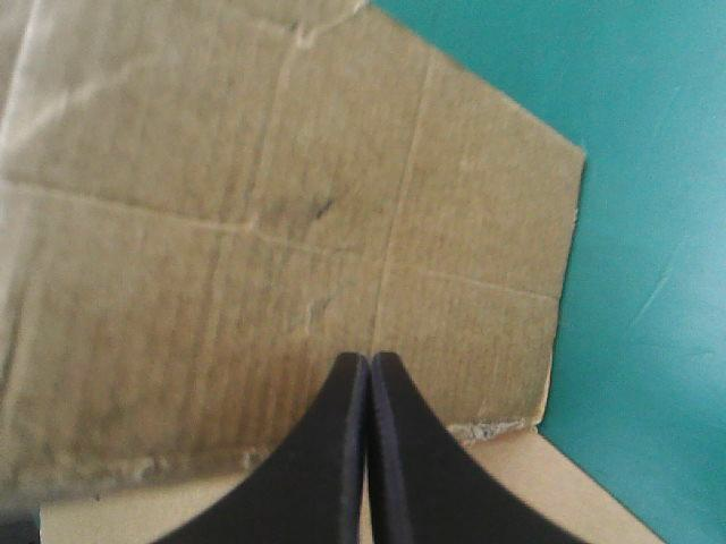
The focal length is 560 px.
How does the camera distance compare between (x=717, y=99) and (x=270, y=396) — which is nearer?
(x=270, y=396)

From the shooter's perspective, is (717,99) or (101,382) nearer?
(101,382)

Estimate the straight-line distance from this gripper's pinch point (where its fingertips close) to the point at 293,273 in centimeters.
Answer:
3.1

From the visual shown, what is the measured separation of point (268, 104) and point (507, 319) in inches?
4.33

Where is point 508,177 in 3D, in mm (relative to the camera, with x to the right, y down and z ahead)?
(46, -21, 175)

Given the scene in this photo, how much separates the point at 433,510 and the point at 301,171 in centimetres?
7.6

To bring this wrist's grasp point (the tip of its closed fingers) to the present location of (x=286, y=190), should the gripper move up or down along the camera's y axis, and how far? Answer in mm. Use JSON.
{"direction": "up", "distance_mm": 44}

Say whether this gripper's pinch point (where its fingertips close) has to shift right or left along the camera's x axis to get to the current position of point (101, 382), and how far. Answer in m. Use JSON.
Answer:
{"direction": "left", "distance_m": 0.046}

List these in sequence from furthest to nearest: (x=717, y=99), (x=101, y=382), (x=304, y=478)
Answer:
(x=717, y=99) > (x=101, y=382) > (x=304, y=478)

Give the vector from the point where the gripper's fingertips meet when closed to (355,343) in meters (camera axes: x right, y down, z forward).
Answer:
(-0.003, -0.008, 0.015)

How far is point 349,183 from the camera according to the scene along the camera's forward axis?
131 mm

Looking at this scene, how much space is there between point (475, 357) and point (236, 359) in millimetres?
85

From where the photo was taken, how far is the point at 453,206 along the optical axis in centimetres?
15.8

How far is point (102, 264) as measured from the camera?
0.097 m

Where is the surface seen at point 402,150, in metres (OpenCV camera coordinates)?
(0.010, -0.024, 0.141)

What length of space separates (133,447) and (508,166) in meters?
0.129

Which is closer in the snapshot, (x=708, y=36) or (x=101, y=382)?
(x=101, y=382)

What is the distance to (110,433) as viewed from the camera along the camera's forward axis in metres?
0.100

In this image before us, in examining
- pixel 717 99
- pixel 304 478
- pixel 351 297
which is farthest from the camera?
pixel 717 99

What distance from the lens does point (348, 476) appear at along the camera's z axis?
75 mm

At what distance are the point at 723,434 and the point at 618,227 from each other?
0.072 m

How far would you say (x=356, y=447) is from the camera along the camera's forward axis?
0.086 metres

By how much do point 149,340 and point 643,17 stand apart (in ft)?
0.659

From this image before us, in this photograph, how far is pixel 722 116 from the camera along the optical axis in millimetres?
183

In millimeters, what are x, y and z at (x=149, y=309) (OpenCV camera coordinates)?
(-39, 12, 102)

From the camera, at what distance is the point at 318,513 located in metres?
0.064

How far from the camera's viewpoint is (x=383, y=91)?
135 millimetres
